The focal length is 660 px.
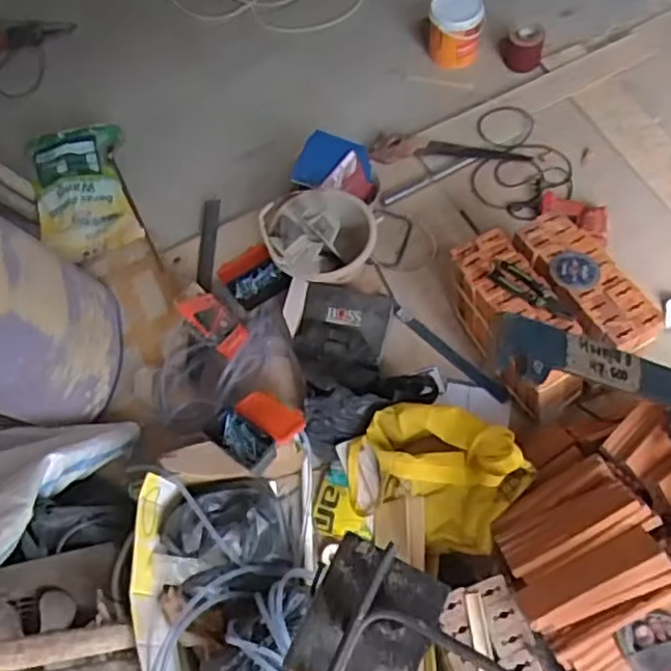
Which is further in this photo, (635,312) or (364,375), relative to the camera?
(364,375)

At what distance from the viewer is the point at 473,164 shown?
5.736ft

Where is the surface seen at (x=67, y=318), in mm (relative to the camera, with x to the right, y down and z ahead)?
(-560, -36, 1399)

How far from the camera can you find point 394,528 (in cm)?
129.4

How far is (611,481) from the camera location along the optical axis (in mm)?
1135

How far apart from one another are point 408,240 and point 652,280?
0.597m

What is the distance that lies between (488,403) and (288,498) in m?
0.481

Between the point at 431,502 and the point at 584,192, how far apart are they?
926 millimetres

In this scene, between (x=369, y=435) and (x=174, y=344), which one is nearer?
(x=369, y=435)

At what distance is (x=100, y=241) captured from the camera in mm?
1747

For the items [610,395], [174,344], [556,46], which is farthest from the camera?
[556,46]

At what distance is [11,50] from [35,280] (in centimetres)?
121.6

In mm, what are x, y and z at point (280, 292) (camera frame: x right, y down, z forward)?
(-135, -106, 1634)

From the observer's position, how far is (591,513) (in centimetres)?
110.0

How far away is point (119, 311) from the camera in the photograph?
1.640 meters

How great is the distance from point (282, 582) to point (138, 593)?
0.827ft

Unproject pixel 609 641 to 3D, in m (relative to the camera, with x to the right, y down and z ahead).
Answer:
(0.434, 0.483, 1.063)

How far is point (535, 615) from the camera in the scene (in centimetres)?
104.0

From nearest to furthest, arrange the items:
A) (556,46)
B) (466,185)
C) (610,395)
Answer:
1. (610,395)
2. (466,185)
3. (556,46)

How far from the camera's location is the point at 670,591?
1.049m

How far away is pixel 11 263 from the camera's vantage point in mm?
1316

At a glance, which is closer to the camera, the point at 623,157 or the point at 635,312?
the point at 635,312

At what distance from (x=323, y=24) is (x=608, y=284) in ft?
4.329
